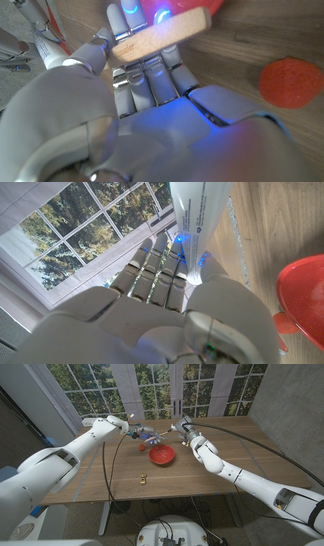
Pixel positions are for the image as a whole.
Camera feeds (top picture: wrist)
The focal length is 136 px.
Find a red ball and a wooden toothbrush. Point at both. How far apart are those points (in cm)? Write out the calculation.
Red ball: at (291, 82), depth ≈ 11.3 cm
Wooden toothbrush: at (160, 33), depth ≈ 9.9 cm
Offset in the image plane ≈ 11.5 cm
Depth offset = 11.3 - 9.9 = 1.4 cm
Straight-line distance = √(offset in the image plane² + depth offset²) = √(11.5² + 1.4²) = 11.6 cm
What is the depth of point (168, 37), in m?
0.099
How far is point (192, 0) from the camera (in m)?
0.180
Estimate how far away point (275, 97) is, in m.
0.117
